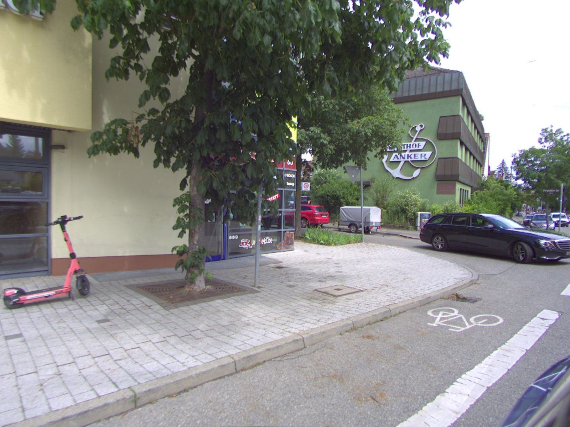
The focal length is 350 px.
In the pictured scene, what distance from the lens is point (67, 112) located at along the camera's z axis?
593cm

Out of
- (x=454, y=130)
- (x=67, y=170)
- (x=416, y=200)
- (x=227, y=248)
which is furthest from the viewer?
(x=454, y=130)

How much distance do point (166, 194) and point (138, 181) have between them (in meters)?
0.72

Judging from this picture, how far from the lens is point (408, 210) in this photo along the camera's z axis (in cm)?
2457

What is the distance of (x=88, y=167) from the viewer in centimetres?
696

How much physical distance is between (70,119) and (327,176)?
23589 mm

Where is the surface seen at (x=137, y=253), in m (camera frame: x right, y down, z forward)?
(-3.33, 0.87, 7.75)

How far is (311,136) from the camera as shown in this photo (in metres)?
14.6

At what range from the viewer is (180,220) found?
608cm

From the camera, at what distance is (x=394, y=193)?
87.4 ft

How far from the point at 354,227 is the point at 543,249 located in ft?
35.0

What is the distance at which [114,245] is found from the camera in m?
7.38

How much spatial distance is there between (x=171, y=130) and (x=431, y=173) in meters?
23.8

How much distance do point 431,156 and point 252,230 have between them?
62.4 feet

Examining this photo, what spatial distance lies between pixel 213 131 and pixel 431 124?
24.5 metres

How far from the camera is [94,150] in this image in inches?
230

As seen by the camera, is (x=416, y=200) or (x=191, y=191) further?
(x=416, y=200)

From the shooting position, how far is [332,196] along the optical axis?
26698 millimetres

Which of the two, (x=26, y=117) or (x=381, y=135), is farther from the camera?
(x=381, y=135)

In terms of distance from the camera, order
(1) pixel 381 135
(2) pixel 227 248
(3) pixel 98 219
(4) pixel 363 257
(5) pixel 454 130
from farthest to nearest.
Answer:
(5) pixel 454 130 → (1) pixel 381 135 → (2) pixel 227 248 → (4) pixel 363 257 → (3) pixel 98 219

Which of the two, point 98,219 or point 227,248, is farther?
point 227,248

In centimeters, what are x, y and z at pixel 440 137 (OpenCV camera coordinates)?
(1103, -527, 2617)

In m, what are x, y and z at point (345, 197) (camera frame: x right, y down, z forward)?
(4.46, -1.14, 26.75)
